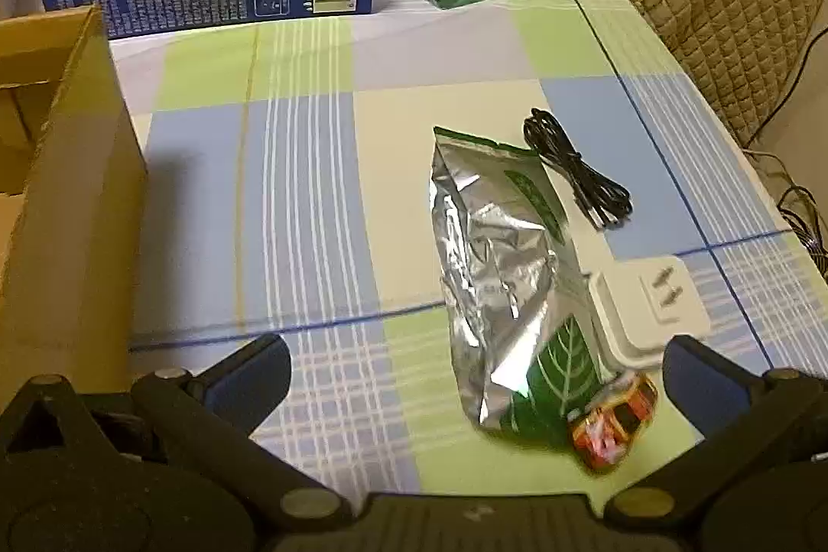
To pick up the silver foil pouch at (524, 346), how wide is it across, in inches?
2.9 in

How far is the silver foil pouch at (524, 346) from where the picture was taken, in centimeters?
25.8 cm

